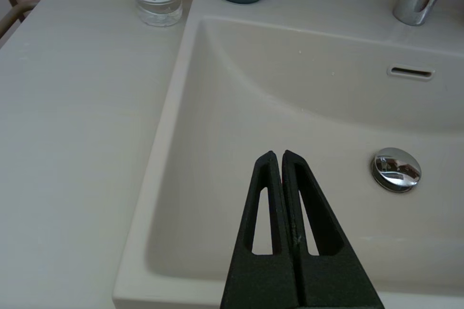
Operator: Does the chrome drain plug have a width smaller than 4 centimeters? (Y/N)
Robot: N
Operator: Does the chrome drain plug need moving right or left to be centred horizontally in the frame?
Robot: left
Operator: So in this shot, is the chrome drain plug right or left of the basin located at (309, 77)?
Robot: right
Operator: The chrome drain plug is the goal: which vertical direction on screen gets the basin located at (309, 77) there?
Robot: down
